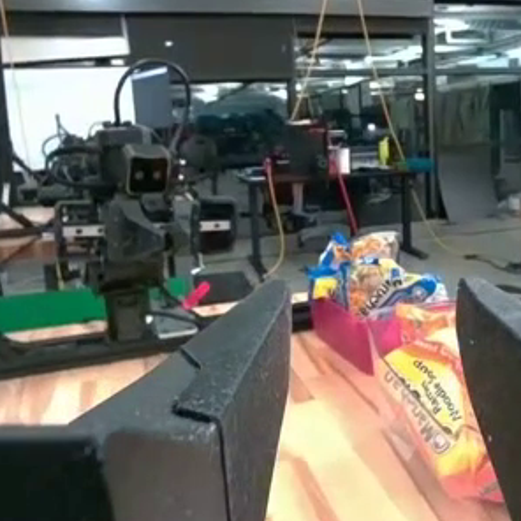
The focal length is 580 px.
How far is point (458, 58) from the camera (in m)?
5.650
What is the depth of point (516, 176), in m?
5.946
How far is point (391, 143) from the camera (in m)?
4.802
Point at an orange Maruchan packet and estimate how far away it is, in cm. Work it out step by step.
Pixel: (419, 375)
Endpoints: (412, 343), (457, 496)
Apparent size = √((457 − 412)² + (496 − 343)²) = 159 px
Physical size ≈ 12.2 cm
Distance from the camera = focal length × physical size ÷ apparent size = 580 × 12.2 ÷ 159 = 44.5 cm
